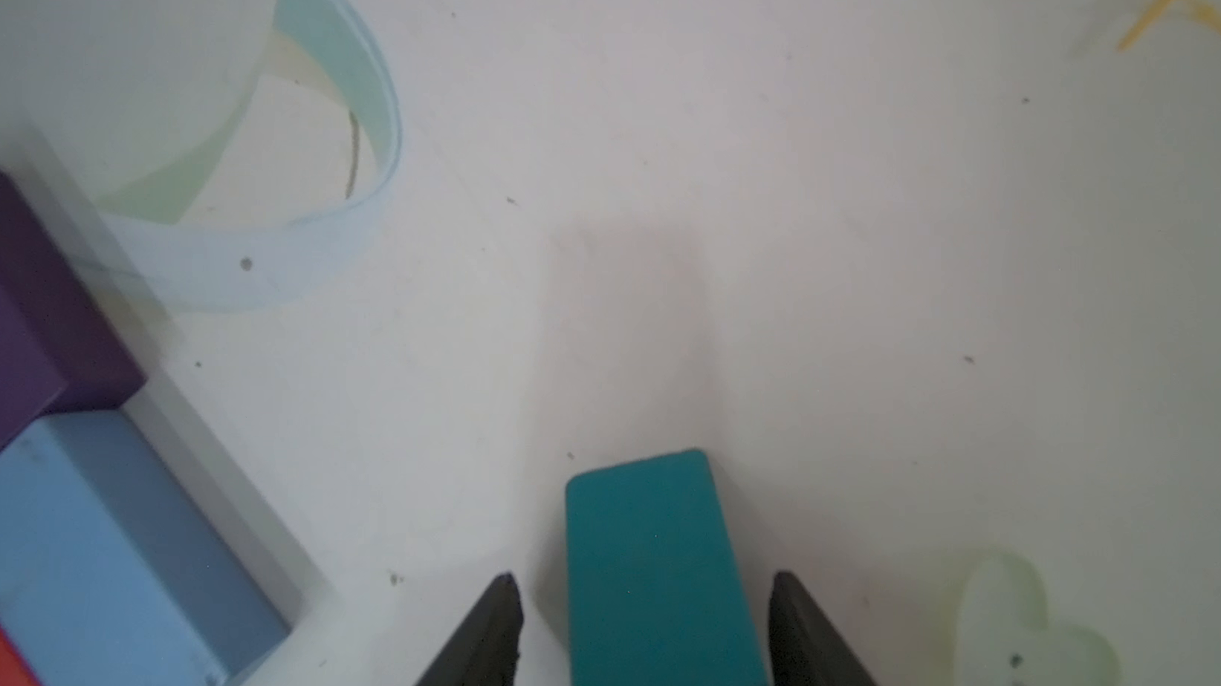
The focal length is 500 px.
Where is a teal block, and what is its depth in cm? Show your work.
Position in the image: (667, 664)
Opposite edges: (569, 598), (741, 590)
Apparent span = √((741 − 569)² + (598 − 590)²) = 172 px
Real span ≈ 2.8 cm
Distance = focal length × real span / apparent span = 500 × 2.8 / 172 = 8.1 cm
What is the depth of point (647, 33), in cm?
11.3
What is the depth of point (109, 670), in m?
0.093
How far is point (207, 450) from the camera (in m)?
0.109
